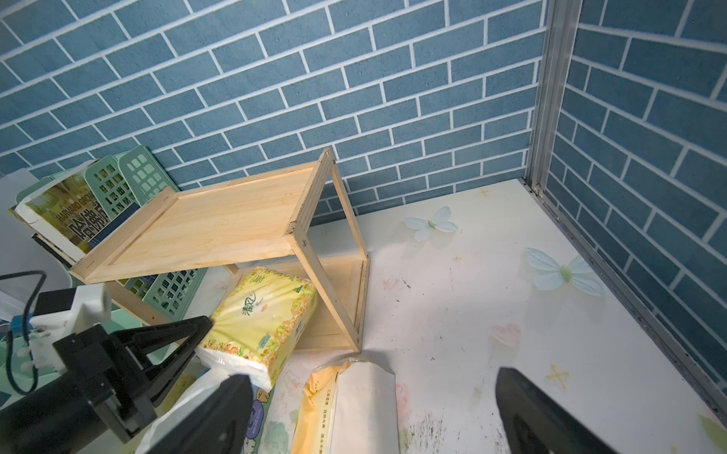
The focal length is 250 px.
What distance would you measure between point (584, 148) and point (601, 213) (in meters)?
0.110

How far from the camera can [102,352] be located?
0.213m

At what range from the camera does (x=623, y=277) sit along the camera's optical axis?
41.6cm

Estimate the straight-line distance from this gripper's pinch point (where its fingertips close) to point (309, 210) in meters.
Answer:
0.219

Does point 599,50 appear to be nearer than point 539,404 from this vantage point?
No

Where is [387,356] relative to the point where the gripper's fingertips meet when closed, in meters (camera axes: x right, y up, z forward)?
(0.029, -0.117, 0.285)

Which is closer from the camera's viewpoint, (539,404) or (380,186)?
(539,404)

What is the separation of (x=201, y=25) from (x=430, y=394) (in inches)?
25.11

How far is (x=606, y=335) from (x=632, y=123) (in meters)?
0.268

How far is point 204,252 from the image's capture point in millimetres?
291

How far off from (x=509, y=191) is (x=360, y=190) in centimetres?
33.8

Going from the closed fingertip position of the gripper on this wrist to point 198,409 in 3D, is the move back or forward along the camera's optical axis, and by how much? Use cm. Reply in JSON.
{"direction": "back", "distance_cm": 2.0}

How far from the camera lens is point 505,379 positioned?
8.8 centimetres

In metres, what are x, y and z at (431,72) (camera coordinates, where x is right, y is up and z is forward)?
(0.119, 0.282, 0.473)

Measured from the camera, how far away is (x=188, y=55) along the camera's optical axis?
1.484 feet

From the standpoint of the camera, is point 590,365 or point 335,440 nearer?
point 335,440

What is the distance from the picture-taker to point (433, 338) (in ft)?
1.251

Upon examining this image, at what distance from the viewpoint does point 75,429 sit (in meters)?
0.195

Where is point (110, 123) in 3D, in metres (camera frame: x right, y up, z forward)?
(-0.530, 0.216, 0.526)

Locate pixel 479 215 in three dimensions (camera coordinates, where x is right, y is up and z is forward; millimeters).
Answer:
(234, 38, 536)

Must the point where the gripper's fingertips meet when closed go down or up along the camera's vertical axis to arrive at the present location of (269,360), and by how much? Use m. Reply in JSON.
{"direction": "down", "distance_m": 0.069}

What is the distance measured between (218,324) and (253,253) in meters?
0.098

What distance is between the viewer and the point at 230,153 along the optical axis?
568mm

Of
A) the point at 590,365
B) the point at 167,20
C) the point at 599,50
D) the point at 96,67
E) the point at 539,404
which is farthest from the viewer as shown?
the point at 96,67

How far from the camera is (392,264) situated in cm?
50.2

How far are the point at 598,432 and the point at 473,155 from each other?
0.476 m

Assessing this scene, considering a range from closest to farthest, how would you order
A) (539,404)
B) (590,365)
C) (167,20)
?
(539,404), (590,365), (167,20)
